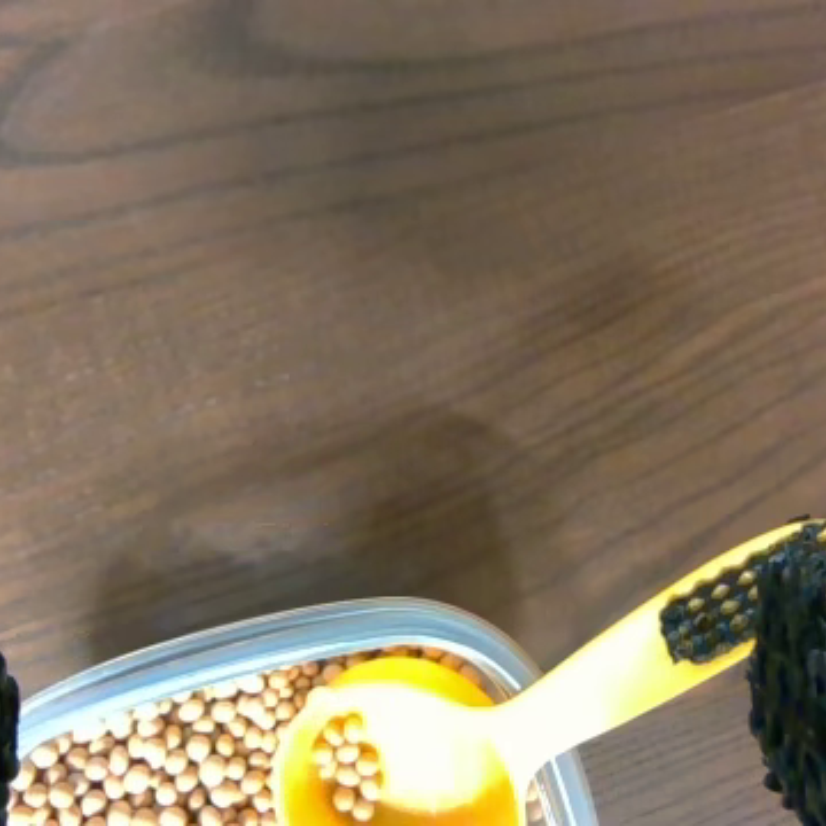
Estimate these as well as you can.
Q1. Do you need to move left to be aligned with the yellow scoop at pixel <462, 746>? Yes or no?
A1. No

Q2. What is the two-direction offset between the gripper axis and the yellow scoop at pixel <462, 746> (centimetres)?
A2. 2.5 right, 7.7 down

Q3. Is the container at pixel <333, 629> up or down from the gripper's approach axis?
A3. down

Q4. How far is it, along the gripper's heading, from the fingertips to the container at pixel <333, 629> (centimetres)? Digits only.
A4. 7.3

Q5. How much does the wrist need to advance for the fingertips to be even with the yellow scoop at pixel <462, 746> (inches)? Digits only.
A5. 2.3

